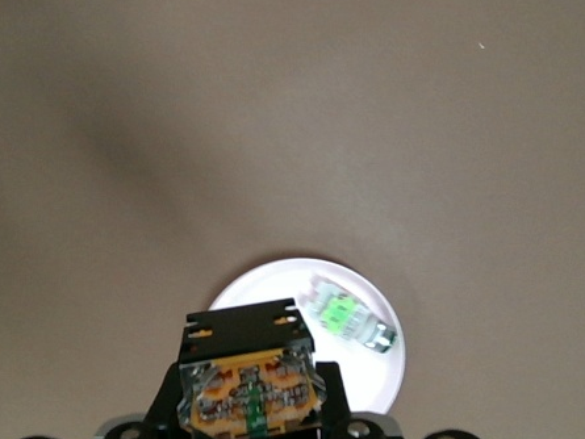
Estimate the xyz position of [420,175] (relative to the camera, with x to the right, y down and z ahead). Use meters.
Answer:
(0.114, -0.040, 0.456)

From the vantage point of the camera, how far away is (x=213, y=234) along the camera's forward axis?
0.454 metres

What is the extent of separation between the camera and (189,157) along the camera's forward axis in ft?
1.455

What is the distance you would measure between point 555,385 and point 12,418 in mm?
509

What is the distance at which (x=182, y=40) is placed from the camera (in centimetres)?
42.9

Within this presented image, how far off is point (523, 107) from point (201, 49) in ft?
0.949

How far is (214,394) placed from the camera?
129 millimetres

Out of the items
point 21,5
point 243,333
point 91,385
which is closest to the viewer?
point 243,333

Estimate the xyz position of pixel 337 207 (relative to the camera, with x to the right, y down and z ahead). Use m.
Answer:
(0.040, -0.011, 0.456)

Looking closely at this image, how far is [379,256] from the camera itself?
1.523 feet

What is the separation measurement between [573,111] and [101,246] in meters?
0.440

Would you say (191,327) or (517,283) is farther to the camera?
(517,283)

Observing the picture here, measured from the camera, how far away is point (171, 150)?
44.2cm

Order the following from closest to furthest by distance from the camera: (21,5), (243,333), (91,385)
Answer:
(243,333), (21,5), (91,385)

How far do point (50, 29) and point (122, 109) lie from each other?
90 mm

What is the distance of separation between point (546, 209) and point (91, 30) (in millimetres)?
433

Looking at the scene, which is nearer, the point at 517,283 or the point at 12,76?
the point at 12,76

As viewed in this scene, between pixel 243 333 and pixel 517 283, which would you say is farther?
pixel 517 283

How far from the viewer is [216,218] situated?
45.2cm

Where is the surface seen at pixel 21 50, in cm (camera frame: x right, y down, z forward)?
(-23.1, -14.4, 42.4)

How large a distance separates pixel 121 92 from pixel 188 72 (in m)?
0.060

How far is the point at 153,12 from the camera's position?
42.5cm

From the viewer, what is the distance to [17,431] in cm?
46.9
